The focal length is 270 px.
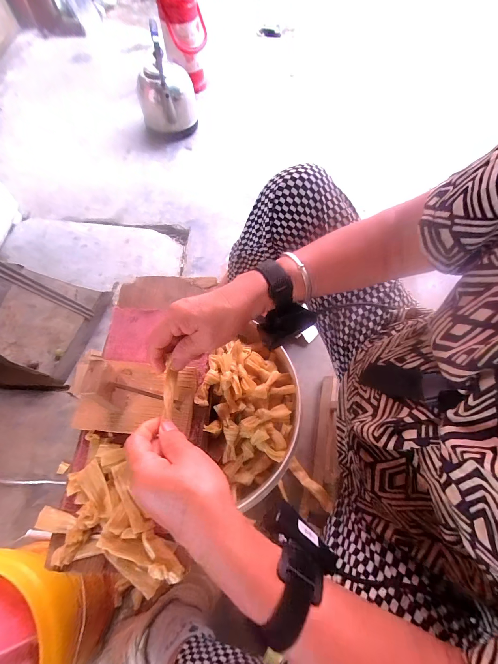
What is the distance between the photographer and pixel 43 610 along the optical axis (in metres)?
0.35

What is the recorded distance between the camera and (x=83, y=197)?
3.385 feet

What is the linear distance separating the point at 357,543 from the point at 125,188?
1.20 metres

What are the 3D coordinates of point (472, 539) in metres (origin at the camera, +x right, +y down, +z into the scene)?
(0.161, 0.149, 0.197)

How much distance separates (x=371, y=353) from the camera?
1.223 ft

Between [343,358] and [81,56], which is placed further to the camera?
[81,56]

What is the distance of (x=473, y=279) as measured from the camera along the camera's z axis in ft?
0.76

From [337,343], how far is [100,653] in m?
0.68

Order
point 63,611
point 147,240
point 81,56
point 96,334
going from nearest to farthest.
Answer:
point 63,611, point 96,334, point 147,240, point 81,56

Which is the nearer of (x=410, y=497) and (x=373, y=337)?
(x=410, y=497)

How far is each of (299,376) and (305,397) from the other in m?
0.06

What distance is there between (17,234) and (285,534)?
111.7 cm

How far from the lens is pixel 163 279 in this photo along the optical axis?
1.497 feet

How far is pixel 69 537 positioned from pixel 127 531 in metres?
0.06

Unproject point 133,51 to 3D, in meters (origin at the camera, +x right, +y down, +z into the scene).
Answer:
(-0.603, -1.460, 1.424)

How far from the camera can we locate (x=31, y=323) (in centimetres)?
78.1

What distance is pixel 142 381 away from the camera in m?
0.36

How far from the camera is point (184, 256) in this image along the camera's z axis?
2.996 feet

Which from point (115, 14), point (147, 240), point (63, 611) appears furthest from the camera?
point (115, 14)

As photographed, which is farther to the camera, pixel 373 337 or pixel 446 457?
pixel 373 337

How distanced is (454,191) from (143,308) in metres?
0.40

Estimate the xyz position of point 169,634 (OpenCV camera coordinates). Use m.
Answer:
(-0.122, 0.467, 0.423)

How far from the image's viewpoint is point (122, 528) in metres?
0.30
